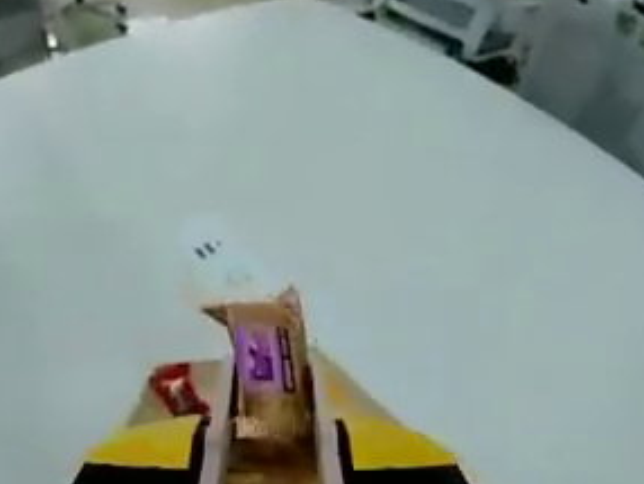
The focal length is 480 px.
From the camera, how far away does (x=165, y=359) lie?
346 millimetres

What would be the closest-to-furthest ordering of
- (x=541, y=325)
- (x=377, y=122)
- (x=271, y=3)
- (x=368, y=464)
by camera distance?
(x=368, y=464) < (x=541, y=325) < (x=377, y=122) < (x=271, y=3)

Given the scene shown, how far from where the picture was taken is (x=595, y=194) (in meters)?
0.581

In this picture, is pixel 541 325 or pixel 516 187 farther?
pixel 516 187

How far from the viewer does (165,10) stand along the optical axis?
2633 mm

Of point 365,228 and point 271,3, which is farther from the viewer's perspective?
point 271,3

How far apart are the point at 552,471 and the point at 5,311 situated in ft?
1.547

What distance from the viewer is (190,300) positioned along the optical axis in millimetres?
386

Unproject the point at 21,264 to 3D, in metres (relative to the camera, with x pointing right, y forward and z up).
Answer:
(-0.274, 0.376, -0.026)

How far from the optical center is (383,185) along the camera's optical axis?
20.63 inches

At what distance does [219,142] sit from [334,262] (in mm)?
211

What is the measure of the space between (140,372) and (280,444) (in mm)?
252

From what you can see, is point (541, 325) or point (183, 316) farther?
point (541, 325)

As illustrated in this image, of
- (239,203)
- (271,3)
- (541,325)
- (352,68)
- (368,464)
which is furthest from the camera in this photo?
(271,3)

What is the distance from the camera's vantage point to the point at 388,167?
0.550 m

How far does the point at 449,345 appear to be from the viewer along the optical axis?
0.394m

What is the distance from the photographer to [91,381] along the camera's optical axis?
320 mm

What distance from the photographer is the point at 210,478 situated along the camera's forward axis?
7.8cm

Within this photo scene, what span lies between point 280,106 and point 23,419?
18.89 inches

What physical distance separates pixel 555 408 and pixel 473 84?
559 mm

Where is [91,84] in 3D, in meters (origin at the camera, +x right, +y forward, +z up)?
(-0.327, 0.596, 0.223)

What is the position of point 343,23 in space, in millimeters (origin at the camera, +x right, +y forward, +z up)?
(48, 848, 417)

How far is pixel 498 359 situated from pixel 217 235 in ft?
0.921
